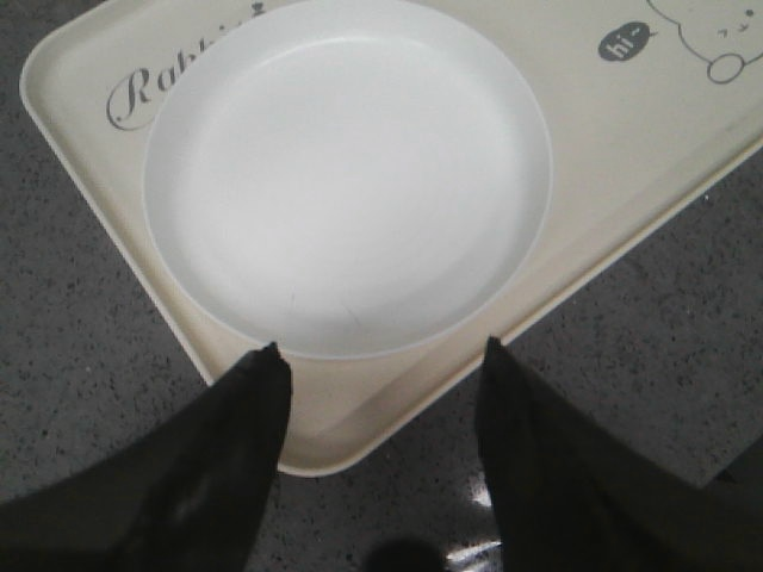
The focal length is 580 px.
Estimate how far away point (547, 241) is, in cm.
26.8
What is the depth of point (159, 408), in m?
0.253
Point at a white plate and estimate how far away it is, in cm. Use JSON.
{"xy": [348, 160], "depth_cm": 28.5}
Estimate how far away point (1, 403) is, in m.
0.256
